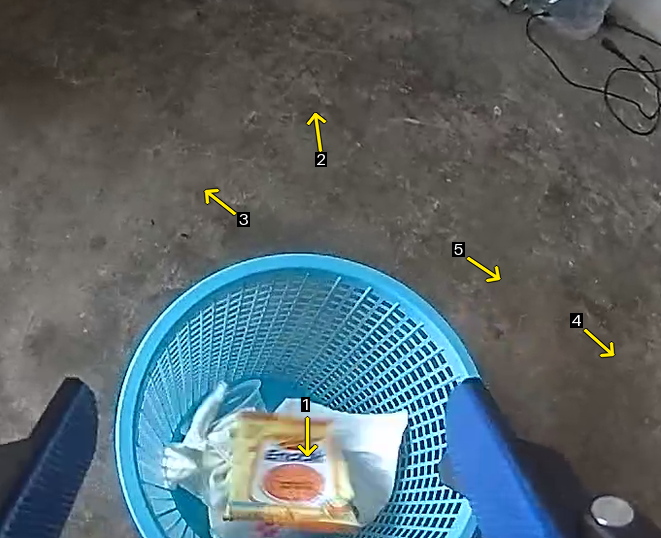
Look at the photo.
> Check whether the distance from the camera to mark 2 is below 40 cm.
no
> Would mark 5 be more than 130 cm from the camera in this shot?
no
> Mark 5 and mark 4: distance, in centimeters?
approx. 20.0 cm
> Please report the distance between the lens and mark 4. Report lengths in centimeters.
approx. 74.0 cm
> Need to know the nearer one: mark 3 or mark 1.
mark 1
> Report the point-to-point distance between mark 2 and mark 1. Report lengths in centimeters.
approx. 44.8 cm
